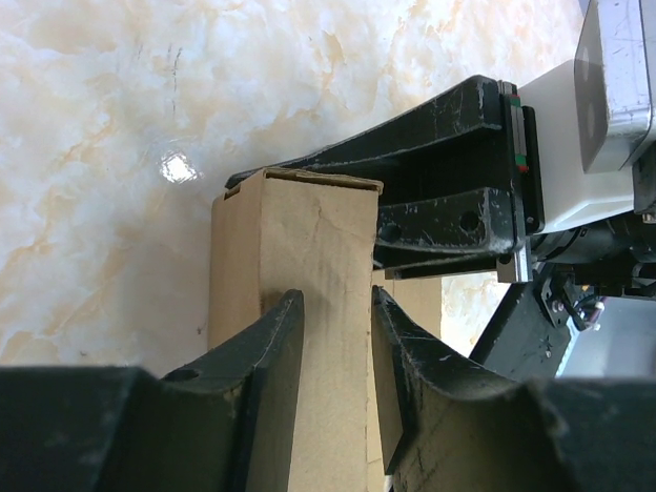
- depth reading for point (x=567, y=240): 8.0 in
- closer to viewer point (x=296, y=198) vs point (x=299, y=363): point (x=299, y=363)
- camera range to point (x=444, y=151): 6.6 in
- line length point (x=89, y=16) to point (x=444, y=151): 6.8 in
- which nearer point (x=321, y=478) vs point (x=89, y=16): point (x=321, y=478)
- point (x=536, y=144) z-depth: 6.1 in
